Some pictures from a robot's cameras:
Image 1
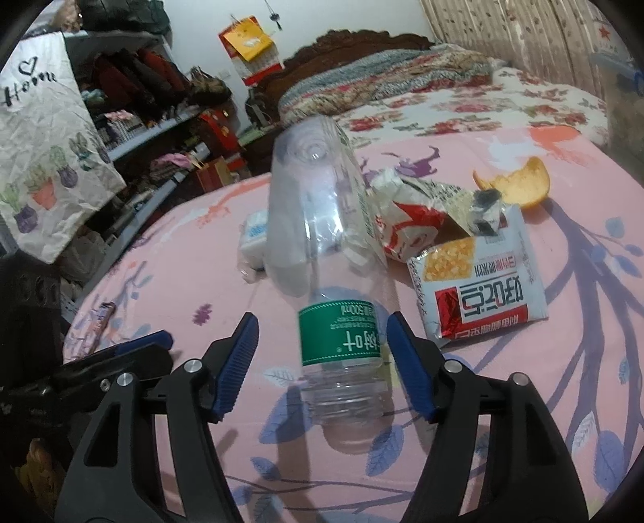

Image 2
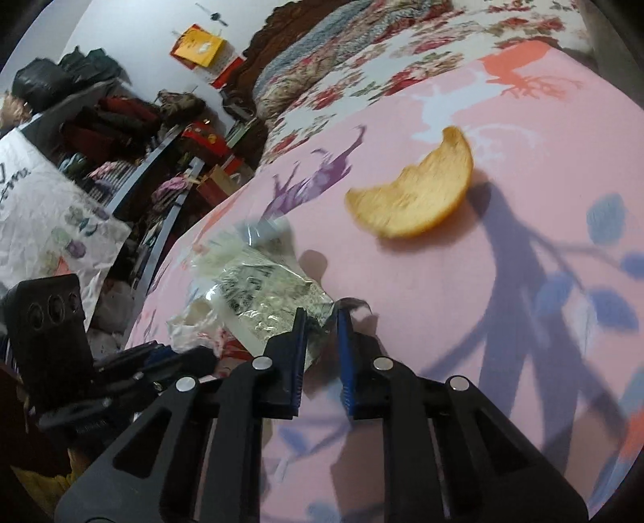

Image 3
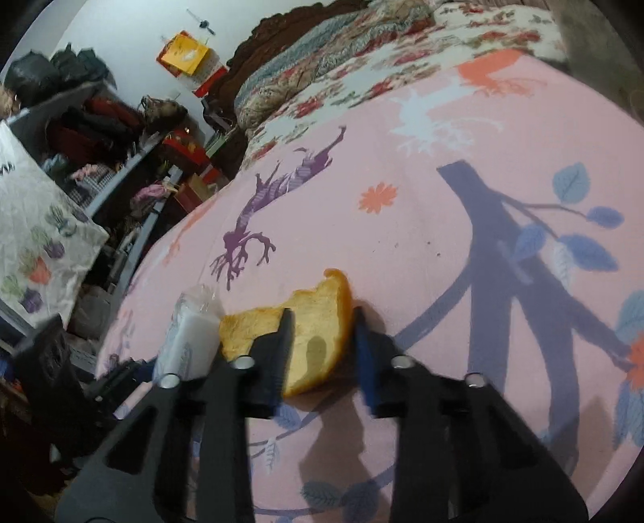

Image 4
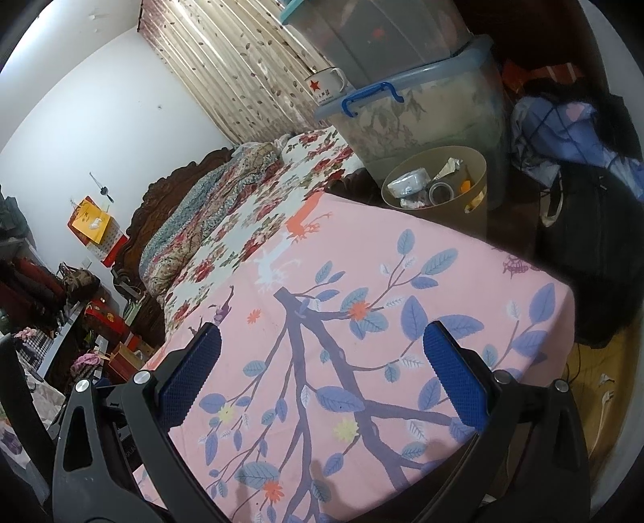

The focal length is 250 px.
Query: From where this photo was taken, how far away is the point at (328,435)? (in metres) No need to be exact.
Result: 0.19
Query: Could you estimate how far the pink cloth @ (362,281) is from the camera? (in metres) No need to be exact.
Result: 0.32
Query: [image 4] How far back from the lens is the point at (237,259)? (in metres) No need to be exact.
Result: 0.87
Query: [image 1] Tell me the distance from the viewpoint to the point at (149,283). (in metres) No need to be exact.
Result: 0.33
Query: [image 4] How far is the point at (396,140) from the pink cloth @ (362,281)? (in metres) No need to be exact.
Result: 0.40
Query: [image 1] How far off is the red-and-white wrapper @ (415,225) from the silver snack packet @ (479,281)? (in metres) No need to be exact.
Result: 0.05
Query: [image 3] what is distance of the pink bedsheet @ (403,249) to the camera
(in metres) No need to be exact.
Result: 0.14
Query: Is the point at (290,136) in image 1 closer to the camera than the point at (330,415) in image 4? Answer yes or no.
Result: yes
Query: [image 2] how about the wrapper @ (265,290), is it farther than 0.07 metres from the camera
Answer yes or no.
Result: yes
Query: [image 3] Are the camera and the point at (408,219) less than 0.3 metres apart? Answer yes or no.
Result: yes
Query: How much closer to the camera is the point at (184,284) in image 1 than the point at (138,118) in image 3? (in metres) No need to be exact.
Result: 1.03
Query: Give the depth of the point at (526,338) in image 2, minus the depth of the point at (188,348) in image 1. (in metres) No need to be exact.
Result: -0.12
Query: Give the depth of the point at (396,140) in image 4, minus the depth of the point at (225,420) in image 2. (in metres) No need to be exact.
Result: 0.48
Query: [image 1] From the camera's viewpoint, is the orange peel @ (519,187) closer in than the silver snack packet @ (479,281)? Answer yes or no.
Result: no
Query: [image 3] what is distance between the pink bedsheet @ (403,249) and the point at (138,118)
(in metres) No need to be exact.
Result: 2.19
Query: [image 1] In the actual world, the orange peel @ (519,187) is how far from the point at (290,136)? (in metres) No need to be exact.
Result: 0.22
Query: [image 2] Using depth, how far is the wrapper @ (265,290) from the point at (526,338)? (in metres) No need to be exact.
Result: 0.13
